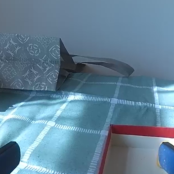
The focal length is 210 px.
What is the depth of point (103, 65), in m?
0.60
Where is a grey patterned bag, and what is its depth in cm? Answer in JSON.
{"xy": [17, 65], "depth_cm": 46.1}
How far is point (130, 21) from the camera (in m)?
0.65
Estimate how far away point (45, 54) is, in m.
0.45
